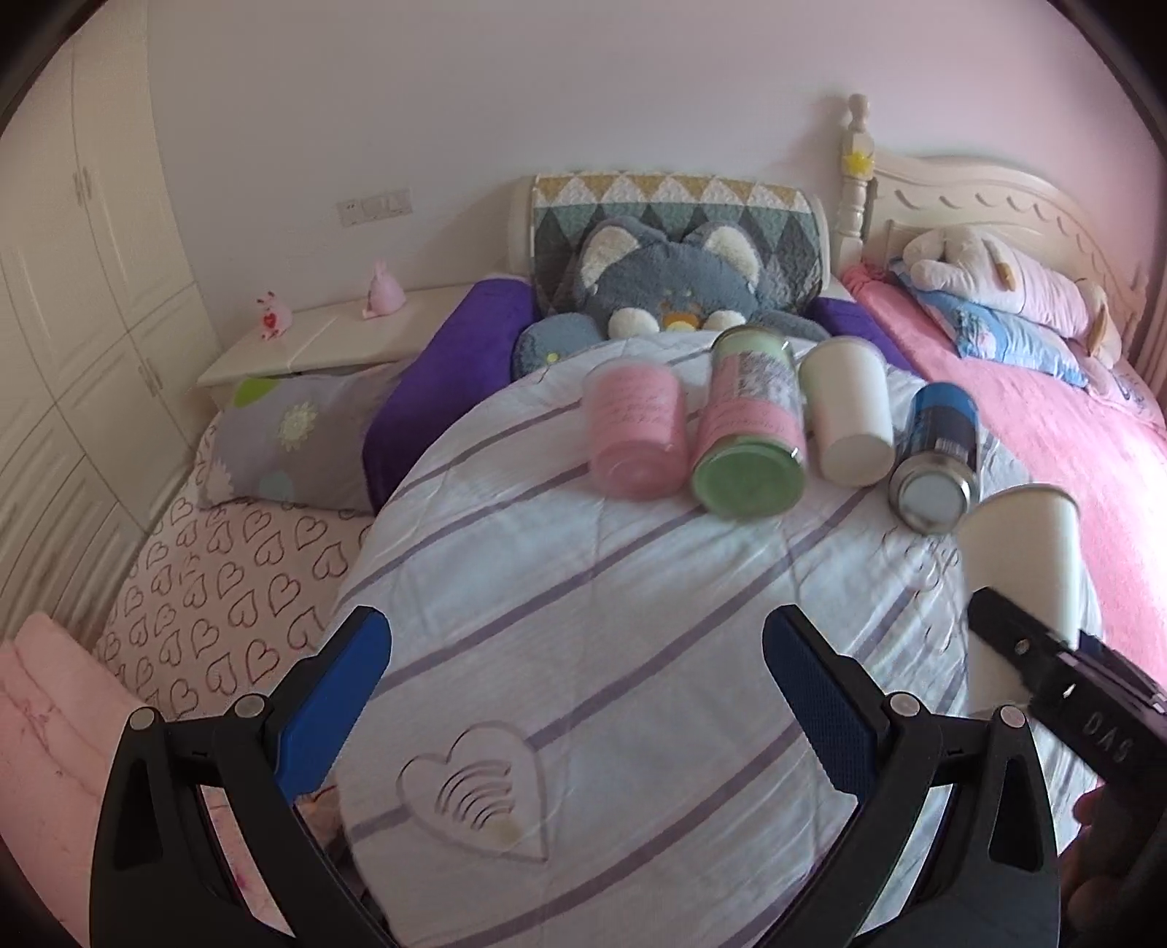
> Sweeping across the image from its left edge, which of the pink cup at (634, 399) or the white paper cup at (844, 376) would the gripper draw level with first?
the pink cup
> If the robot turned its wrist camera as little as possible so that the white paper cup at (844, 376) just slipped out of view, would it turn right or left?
left
